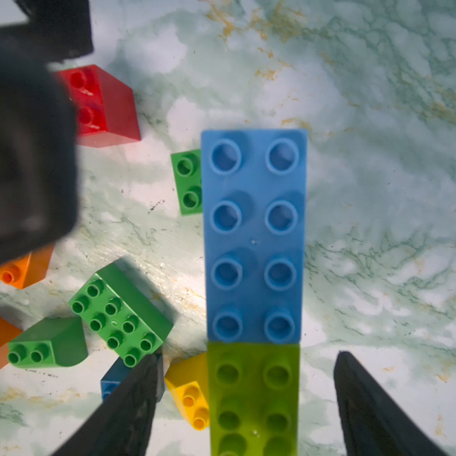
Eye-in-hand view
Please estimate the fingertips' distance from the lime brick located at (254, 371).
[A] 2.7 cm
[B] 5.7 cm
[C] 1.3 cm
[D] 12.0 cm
[C] 1.3 cm
